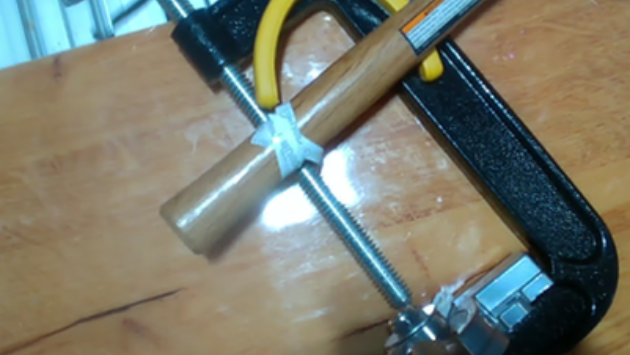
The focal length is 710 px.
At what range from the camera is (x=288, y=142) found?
1.311 ft

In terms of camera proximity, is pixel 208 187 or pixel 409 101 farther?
pixel 409 101

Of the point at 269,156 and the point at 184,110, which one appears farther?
the point at 184,110

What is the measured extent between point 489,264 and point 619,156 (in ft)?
0.349

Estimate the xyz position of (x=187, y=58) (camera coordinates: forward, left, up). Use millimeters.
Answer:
(437, 78, 73)

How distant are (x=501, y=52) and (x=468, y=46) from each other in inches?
0.84

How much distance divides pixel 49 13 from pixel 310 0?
0.556 feet

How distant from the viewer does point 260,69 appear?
41.0 cm

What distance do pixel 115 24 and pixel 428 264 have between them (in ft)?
0.827

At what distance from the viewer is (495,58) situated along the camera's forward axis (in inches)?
17.84

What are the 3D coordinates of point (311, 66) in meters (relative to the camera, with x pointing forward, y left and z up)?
(0.455, 0.002, 0.071)

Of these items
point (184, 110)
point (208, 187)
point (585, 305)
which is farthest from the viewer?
point (184, 110)

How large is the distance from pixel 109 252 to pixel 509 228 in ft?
0.828

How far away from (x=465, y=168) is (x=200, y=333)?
0.195 m

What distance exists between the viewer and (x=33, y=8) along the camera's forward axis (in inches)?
18.20

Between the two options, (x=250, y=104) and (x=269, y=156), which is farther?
(x=250, y=104)

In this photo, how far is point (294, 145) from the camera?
1.314ft

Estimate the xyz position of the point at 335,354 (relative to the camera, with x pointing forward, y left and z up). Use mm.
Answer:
(440, -13, -110)

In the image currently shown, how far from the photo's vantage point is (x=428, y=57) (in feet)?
1.403

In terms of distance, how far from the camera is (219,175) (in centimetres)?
39.9

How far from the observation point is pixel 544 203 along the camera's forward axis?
1.414 ft

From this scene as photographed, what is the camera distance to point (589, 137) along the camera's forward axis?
0.448 m

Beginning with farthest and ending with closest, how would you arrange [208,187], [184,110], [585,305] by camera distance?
[184,110] > [585,305] > [208,187]
